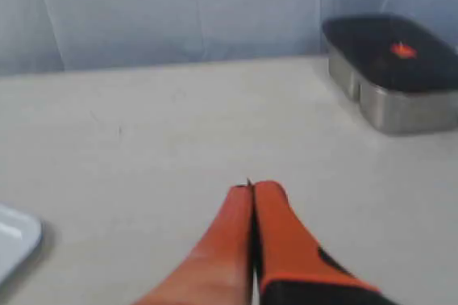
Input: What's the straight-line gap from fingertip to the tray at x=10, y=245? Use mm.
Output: 324 millimetres.
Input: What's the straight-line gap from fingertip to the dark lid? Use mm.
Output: 417 millimetres.
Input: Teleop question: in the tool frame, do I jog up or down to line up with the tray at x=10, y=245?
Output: Down.
